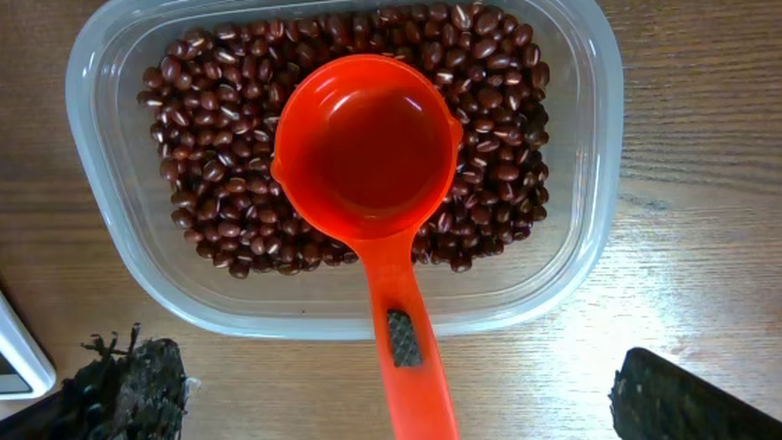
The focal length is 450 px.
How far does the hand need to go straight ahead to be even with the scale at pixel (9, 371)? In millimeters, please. 120 mm or so.
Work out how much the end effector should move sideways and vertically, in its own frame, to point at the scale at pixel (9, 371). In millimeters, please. Move the gripper 228 mm left and 123 mm down.
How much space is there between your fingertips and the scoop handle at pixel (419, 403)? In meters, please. Around 0.059 m, I'd say.
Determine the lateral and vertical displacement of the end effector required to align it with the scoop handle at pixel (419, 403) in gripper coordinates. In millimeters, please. You'd move 5 mm right and 48 mm down.
